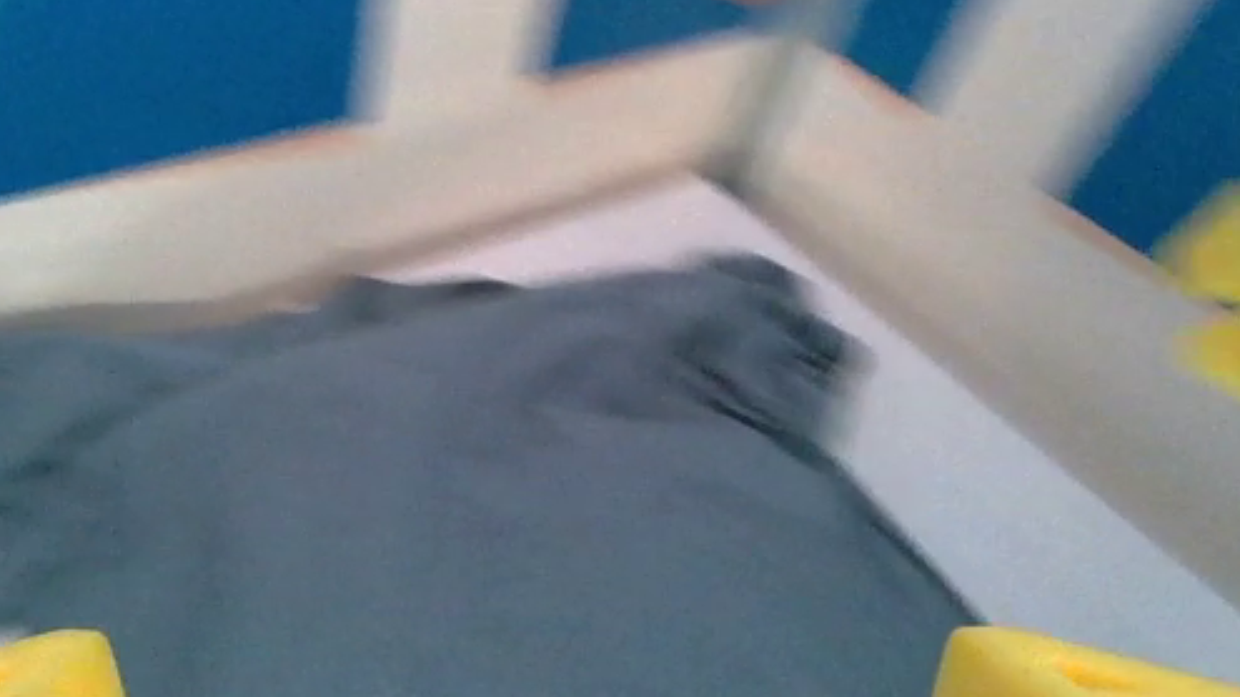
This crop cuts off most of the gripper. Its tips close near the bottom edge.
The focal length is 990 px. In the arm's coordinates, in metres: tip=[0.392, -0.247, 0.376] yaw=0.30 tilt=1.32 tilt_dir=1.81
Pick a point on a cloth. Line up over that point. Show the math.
Cloth: at (502, 605)
Spot straight below the gripper: below the image
Error right in the image ≈ 0.063 m
Error up in the image ≈ 0.241 m
Image right, in the arm's axes = (cos(yaw), sin(yaw)) = (cos(0.30), sin(0.30)) = (0.955, 0.296)
Image up, in the arm's axes = (-sin(yaw), cos(yaw)) = (-0.296, 0.955)
Move = error right × image right + error up × image up = 0.063 × (0.955, 0.296) + 0.241 × (-0.296, 0.955) = (-0.011, 0.249) m
New position = tip + move = (0.392, -0.247) + (-0.011, 0.249) = (0.381, 0.002) m
Length of the move = √((-0.011)² + 0.249²) = 0.249 m
Lined up to begin with (within 0.02 m)? 0.249 ≥ 0.02, so no
